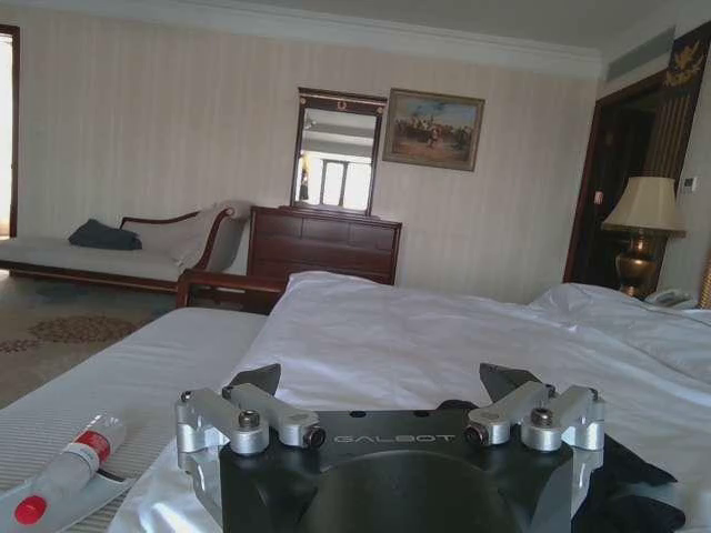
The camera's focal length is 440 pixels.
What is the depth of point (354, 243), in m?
3.326
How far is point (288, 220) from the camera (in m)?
3.291
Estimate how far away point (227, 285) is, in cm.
184.9
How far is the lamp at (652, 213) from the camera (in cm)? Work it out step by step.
Real span ~ 58.0 cm
Opposite edges: (617, 271), (673, 180)
Span in the image = sqrt((673 - 617)**2 + (271 - 180)**2) = 107 px
Depth = focal length * real span / span in the image = 440 * 58.0 / 107 = 238.5 cm
